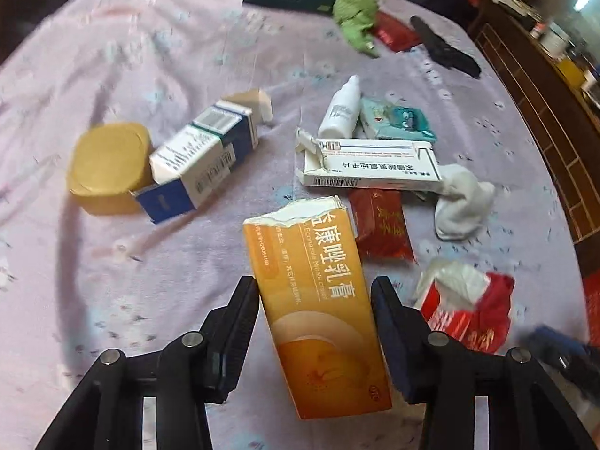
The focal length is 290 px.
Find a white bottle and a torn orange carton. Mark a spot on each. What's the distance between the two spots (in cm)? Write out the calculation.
White bottle: pixel (341, 109), depth ≈ 24.6 cm
Torn orange carton: pixel (317, 299), depth ≈ 10.5 cm
Difference across the image ≈ 12.4 cm
Depth difference = 24.6 − 10.5 = 14.1 cm
Straight-line distance = √(difference across the image² + depth difference²) = √(12.4² + 14.1²) = 18.8 cm
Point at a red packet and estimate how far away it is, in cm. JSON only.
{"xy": [382, 225], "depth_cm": 19.4}
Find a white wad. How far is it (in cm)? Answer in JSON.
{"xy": [461, 198], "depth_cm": 21.1}
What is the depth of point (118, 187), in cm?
15.5
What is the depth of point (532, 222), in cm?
29.3
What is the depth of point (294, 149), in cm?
24.2
